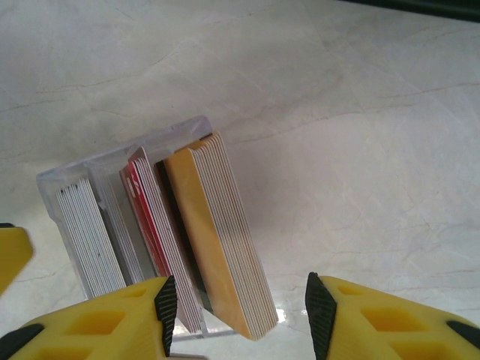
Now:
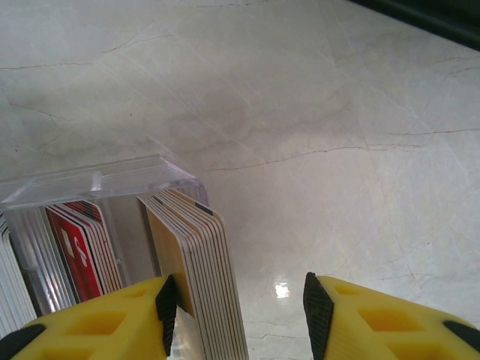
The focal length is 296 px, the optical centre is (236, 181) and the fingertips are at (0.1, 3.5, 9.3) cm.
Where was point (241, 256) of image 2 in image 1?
[267, 212]
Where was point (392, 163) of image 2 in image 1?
[388, 122]
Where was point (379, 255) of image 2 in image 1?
[390, 206]
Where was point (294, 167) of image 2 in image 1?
[302, 134]
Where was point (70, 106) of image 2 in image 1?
[130, 105]
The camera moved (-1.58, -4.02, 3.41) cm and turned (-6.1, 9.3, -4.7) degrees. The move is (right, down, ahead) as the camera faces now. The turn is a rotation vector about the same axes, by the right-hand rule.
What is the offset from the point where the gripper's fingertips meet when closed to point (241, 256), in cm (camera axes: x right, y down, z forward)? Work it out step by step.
In image 1: (267, 212)
Lens distortion: small
With the camera's turn undone = (267, 212) rotated by (6.1, -9.3, 4.7) degrees = (217, 181)
Disparity in y = 181 - 256 = -75 px
Pixels from centre = 181 - 181 = 0 px
Depth = (focal length · move down - pixels from centre · move ahead) / disparity = (296 · (-4.02) - 0 · 3.41) / (-75) = (-1189.92 - 0) / (-75) = -1189.92 / (-75) = 15.9 cm
Right of the camera = (x - centre x) · depth / focal length = (241 - 236) · 15.9 / 296 = 0.3 cm
Down from the camera = (y - centre y) · depth / focal length = (256 - 181) · 15.9 / 296 = 4.0 cm
Offset = (right, down, depth) - fingertips = (0.3, 4.0, 15.9) - (0.1, 3.5, 9.3) = (0.2, 0.5, 6.6) cm
Is that point where the fingertips would close? no
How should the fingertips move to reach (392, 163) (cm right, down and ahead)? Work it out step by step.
In image 1: (388, 122)
Lens distortion: small
With the camera's turn undone = (388, 122) rotated by (6.1, -9.3, 4.7) degrees = (340, 104)
Disparity in y = 104 - 163 = -59 px
Pixels from centre = 104 - 181 = -77 px
Depth = (focal length · move down - pixels from centre · move ahead) / disparity = (296 · (-4.02) - (-77) · 3.41) / (-59) = (-1189.92 - (-262.57)) / (-59) = -927.35 / (-59) = 15.7 cm
Right of the camera = (x - centre x) · depth / focal length = (392 - 236) · 15.7 / 296 = 8.3 cm
Down from the camera = (y - centre y) · depth / focal length = (163 - 181) · 15.7 / 296 = -1.0 cm
Offset = (right, down, depth) - fingertips = (8.3, -1.0, 15.7) - (0.1, 3.5, 9.3) = (8.2, -4.5, 6.4) cm
Is that point where the fingertips would close? no
